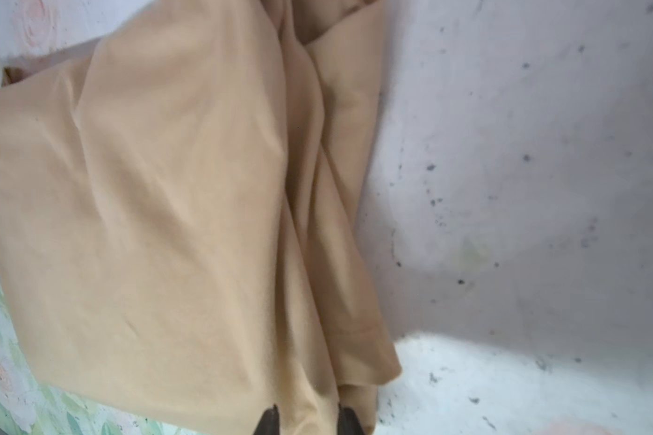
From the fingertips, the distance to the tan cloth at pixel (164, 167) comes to 4 inches.
